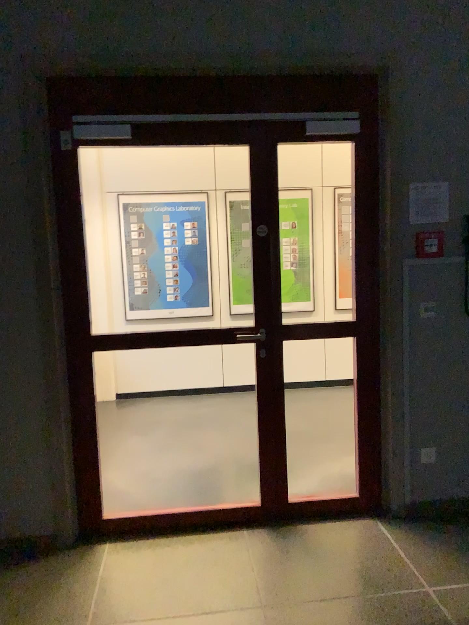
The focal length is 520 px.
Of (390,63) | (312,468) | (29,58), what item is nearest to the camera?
(29,58)

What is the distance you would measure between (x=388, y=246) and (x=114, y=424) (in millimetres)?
2995

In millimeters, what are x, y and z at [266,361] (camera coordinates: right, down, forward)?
(178, 302, 2812)

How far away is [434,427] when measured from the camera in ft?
9.43

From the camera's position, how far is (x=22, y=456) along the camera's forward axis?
2.67 meters

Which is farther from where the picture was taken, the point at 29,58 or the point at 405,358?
the point at 405,358

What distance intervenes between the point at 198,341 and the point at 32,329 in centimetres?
85

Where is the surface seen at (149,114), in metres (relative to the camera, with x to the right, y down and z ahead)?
(-0.42, -0.95, 2.58)

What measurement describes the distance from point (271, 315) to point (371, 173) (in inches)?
36.0

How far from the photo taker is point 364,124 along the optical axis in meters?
2.71

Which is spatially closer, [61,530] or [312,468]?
[61,530]

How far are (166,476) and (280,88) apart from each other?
2.50 m

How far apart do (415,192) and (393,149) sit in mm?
257

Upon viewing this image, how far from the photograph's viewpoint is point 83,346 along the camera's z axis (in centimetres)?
266

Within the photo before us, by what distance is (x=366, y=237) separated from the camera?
9.09 ft

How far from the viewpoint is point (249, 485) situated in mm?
3338

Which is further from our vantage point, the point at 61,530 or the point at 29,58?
the point at 61,530

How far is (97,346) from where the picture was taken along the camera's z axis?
8.83 ft

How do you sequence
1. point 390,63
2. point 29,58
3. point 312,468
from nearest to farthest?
point 29,58, point 390,63, point 312,468

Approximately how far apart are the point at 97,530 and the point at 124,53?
2.44 metres

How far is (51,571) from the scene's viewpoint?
8.16 ft

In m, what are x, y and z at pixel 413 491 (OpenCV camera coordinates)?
(1.00, 1.04, 2.90)

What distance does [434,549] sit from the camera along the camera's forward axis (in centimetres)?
253
